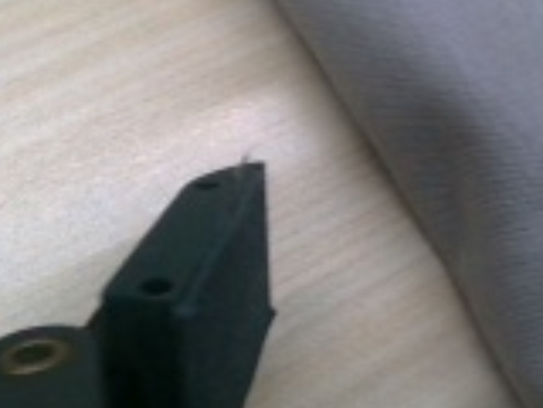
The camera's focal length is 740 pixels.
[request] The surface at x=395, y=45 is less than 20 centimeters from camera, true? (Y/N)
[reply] Y
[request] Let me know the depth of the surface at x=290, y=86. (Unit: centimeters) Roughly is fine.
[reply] 13
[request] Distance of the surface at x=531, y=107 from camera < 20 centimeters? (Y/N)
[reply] Y
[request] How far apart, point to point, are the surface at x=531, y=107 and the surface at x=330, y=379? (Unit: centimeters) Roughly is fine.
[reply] 5
